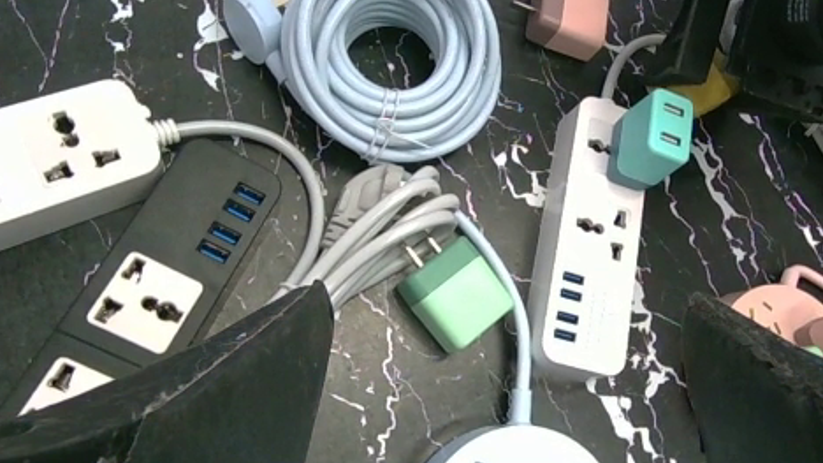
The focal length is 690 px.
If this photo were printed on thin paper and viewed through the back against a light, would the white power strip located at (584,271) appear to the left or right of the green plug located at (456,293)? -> Left.
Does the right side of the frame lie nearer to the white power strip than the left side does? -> Yes.
